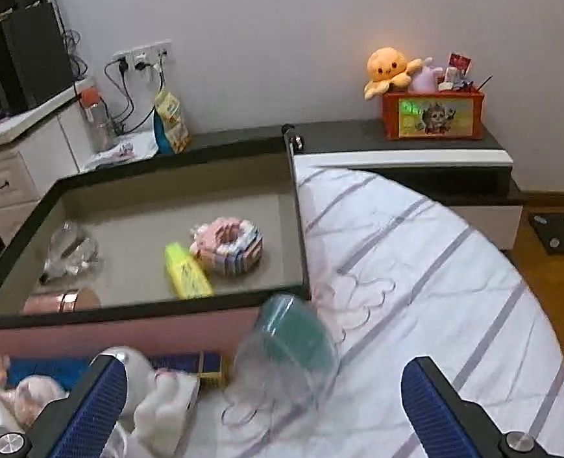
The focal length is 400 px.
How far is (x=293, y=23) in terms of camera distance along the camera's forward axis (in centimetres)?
124.7

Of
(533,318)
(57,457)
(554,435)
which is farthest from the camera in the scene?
(533,318)

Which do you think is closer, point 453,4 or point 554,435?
point 554,435

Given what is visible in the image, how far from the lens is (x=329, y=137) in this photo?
1.298m

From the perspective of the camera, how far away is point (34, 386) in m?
0.211

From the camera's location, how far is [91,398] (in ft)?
0.272

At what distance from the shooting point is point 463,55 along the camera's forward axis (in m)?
1.228

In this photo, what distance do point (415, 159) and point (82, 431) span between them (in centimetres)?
114.9

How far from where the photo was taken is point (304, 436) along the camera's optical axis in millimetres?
203

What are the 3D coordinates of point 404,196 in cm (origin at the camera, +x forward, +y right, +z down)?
(38.7, 12.2, -3.4)

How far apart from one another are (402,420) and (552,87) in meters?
1.565

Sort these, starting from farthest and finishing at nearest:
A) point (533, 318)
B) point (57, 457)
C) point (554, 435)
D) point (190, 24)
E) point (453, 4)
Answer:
point (190, 24) → point (453, 4) → point (533, 318) → point (554, 435) → point (57, 457)

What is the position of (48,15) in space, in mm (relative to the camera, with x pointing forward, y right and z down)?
(1135, -838, -807)

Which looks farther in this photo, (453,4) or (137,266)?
(453,4)

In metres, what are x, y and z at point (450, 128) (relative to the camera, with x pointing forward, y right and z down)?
(1.182, 0.543, -0.327)

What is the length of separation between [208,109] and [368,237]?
1.253 metres

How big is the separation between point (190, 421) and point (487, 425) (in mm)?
191

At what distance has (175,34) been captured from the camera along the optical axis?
1293 mm

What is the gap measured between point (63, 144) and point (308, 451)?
1372mm

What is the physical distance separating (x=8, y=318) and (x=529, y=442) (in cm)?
30.8

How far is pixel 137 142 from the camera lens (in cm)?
142.8

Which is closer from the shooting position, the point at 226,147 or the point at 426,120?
the point at 226,147

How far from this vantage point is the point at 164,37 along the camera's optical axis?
1.304 meters
